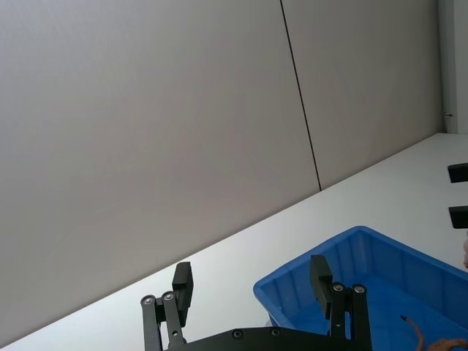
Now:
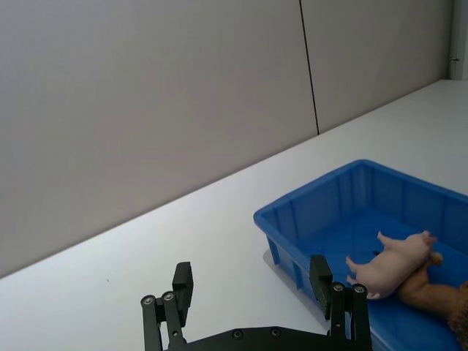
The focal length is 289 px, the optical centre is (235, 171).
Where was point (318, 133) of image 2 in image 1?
[320, 189]
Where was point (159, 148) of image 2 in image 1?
[164, 211]
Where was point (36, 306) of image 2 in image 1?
out of view
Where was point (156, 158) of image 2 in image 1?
[161, 220]
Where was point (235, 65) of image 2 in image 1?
[236, 130]
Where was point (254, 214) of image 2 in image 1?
[254, 286]
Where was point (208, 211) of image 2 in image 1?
[211, 274]
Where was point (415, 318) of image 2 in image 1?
out of view
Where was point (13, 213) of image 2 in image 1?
[20, 279]
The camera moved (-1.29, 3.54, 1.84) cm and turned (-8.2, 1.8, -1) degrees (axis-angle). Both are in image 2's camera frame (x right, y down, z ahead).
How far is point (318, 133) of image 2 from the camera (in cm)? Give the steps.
Same point in image 1: (320, 189)
Lens distortion: small
With the camera's turn undone = (320, 189) rotated by (8.2, -1.8, 1) degrees = (310, 149)
Parallax in y = 149 - 133 = 16 px
Pixels from centre = 149 - 171 = -22 px
Depth = (focal length × move down - pixels from centre × move ahead) / parallax = (289 × 3.54 - (-22) × 1.84) / 16 = (1023.06 - (-40.48)) / 16 = 1063.54 / 16 = 66.5 cm
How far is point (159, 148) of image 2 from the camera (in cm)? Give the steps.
Same point in image 1: (164, 211)
Lens distortion: small
With the camera's turn undone = (164, 211) rotated by (8.2, -1.8, 1) degrees = (155, 168)
Parallax in y = 168 - 148 = 20 px
Pixels from centre = 168 - 171 = -3 px
Depth = (focal length × move down - pixels from centre × move ahead) / parallax = (289 × 3.54 - (-3) × 1.84) / 20 = (1023.06 - (-5.52)) / 20 = 1028.58 / 20 = 51.4 cm
